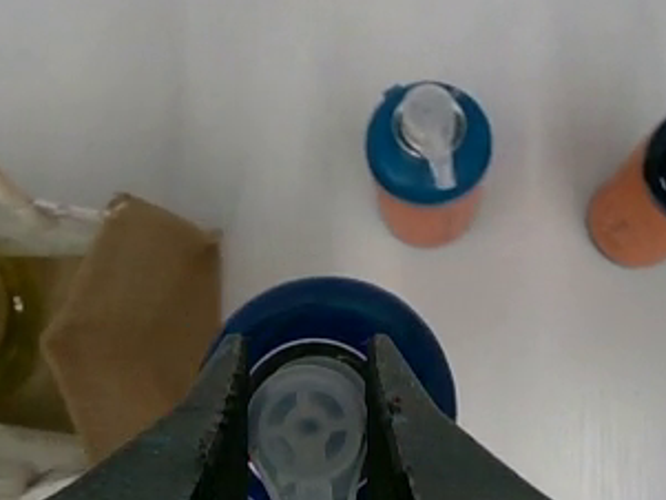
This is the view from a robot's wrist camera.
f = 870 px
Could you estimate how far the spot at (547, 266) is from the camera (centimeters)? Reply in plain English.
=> The camera is separated from the spot at (547, 266) by 49.5 cm.
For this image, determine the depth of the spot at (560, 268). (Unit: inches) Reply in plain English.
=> The distance between the lens and the spot at (560, 268) is 19.4 in.
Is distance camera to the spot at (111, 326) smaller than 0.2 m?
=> Nope
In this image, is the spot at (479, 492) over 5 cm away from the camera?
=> Yep
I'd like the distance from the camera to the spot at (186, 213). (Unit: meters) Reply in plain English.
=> Relative to the camera, the spot at (186, 213) sits at a depth of 0.518 m.
